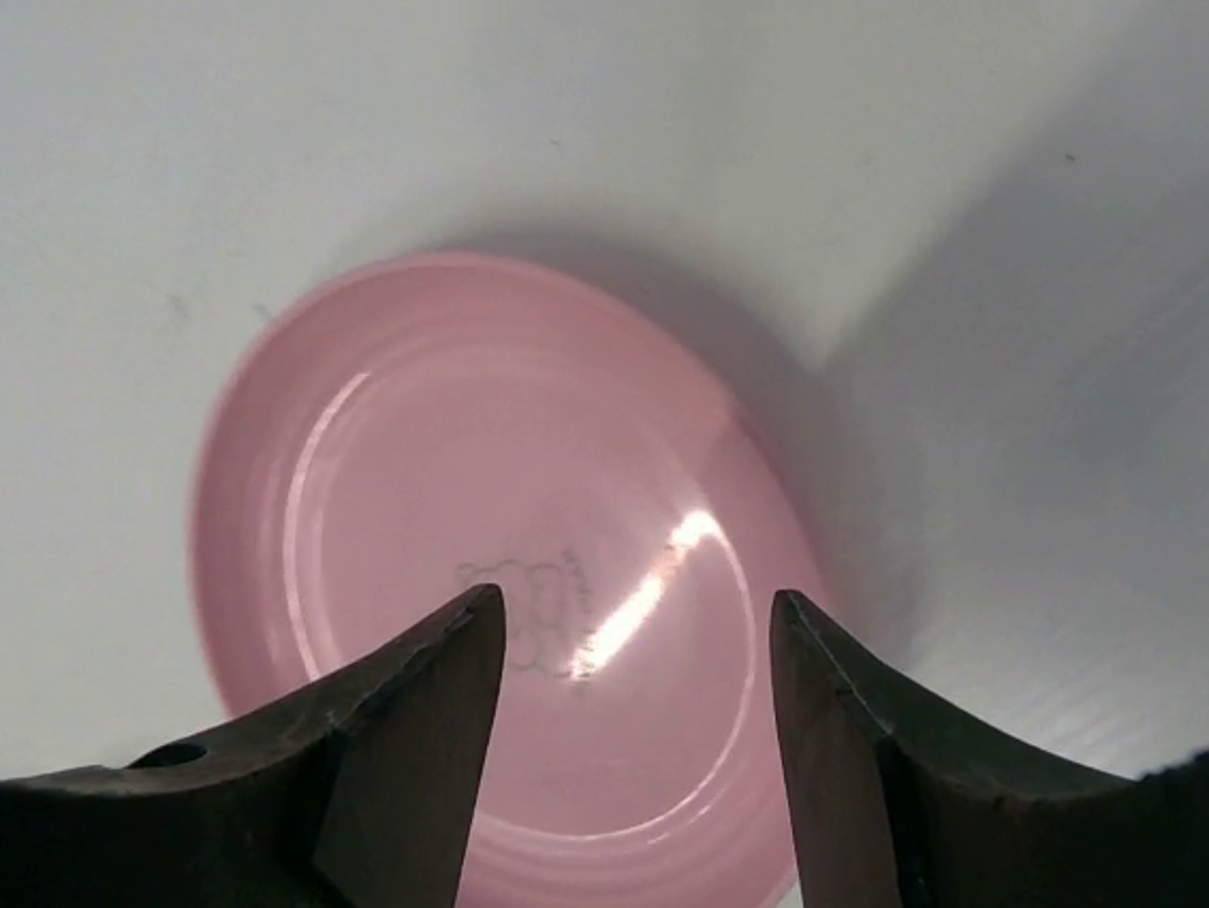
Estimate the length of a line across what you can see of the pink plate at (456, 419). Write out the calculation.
True span ≈ 20.4 cm
Opposite edges: (270, 332), (791, 877)
Span in pixels = √((791 − 270)² + (877 − 332)²) = 754 px
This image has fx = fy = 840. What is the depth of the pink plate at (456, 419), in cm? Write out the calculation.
Distance = focal length × true span / span in pixels = 840 × 20.4 / 754 = 22.7 cm
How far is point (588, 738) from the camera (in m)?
0.242
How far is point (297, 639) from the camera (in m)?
0.272
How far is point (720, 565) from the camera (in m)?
0.215
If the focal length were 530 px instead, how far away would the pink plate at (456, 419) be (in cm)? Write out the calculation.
Distance = focal length × true span / span in pixels = 530 × 20.4 / 754 = 14.3 cm
